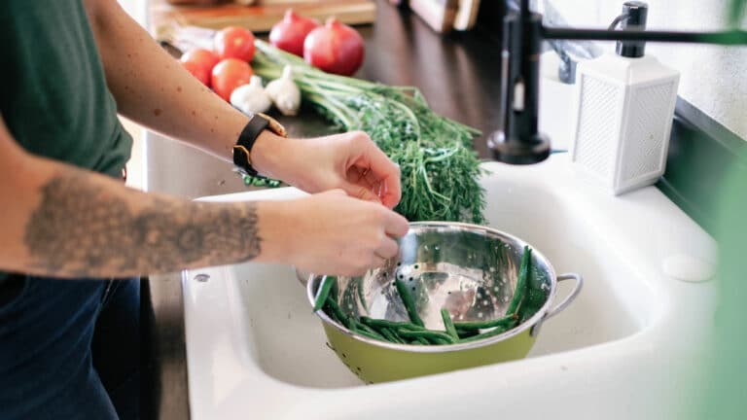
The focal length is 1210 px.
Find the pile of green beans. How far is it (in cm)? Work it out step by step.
Position in the image: (415, 323)
Opposite edges: (314, 311), (516, 313)
Size in pixels = sqrt((516 - 314)^2 + (313 - 311)^2) = 202 px
Actual size: about 19.0 cm
Distance = focal length * actual size / size in pixels = 1210 * 19.0 / 202 = 113.8 cm
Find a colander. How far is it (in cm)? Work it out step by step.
Position in the image: (448, 286)
Opposite edges: (324, 329), (577, 274)
Size in pixels = sqrt((577 - 324)^2 + (329 - 274)^2) = 259 px
Actual size: about 25.9 cm
Distance = focal length * actual size / size in pixels = 1210 * 25.9 / 259 = 121.0 cm
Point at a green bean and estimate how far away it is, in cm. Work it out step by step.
Position in the image: (520, 282)
Opposite edges: (513, 313), (529, 248)
Size in pixels = sqrt((529 - 513)^2 + (313 - 248)^2) = 67 px
Actual size: about 6.5 cm
Distance = focal length * actual size / size in pixels = 1210 * 6.5 / 67 = 117.4 cm
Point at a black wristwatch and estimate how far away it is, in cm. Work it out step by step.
Position in the image: (251, 139)
Opposite edges: (236, 169), (267, 117)
Size in pixels = sqrt((267 - 236)^2 + (169 - 117)^2) = 61 px
Actual size: about 6.0 cm
Distance = focal length * actual size / size in pixels = 1210 * 6.0 / 61 = 119.0 cm
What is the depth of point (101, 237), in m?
0.90
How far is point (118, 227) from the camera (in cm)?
89.9
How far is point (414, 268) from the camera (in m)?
1.23
